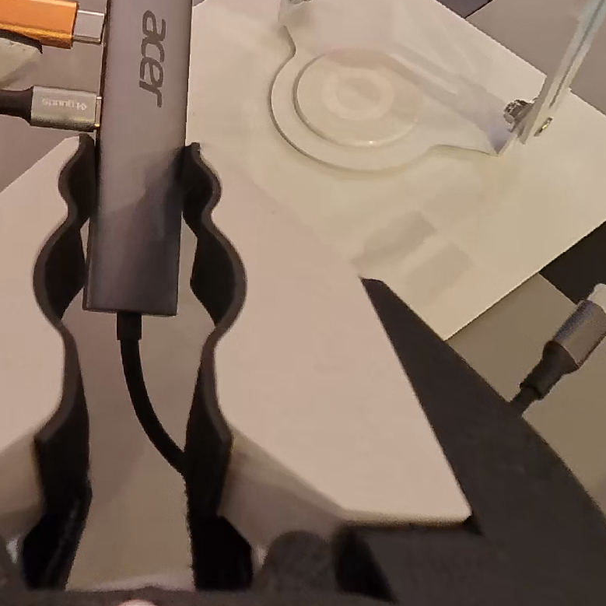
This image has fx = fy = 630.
| lens-to-pixel (x=565, y=513) distance | 7.6 cm |
| distance from camera to pixel (x=364, y=8) | 35.4 cm |
| pixel (x=409, y=59) distance from pixel (x=334, y=43) | 4.0 cm |
| direct distance pixel (x=424, y=196)–pixel (x=565, y=513) | 24.7 cm |
| pixel (x=409, y=59) depth value | 33.9 cm |
